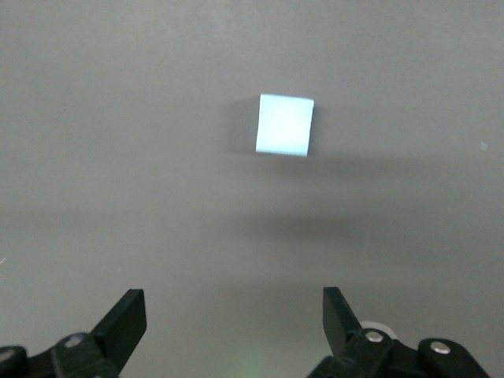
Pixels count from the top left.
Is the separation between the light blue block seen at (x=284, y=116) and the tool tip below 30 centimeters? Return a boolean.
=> true
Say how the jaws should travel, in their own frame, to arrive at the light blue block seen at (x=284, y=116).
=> right by 4.3 centimeters; up by 13.0 centimeters; forward by 18.2 centimeters
